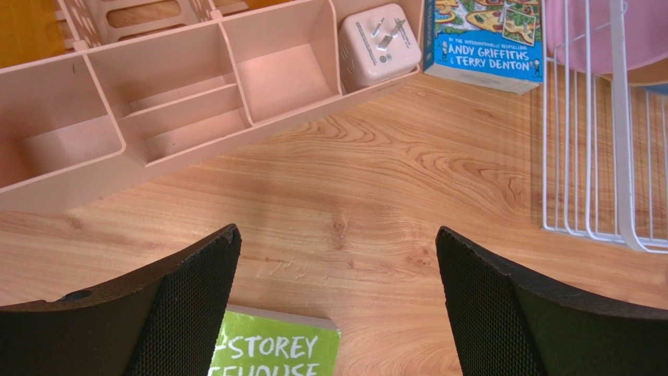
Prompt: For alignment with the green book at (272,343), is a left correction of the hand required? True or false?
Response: true

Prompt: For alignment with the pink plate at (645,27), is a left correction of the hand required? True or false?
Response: false

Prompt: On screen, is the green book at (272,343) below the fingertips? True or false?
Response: true

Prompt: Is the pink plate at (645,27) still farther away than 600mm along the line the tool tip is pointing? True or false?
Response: false

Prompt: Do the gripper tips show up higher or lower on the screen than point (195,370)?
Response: higher

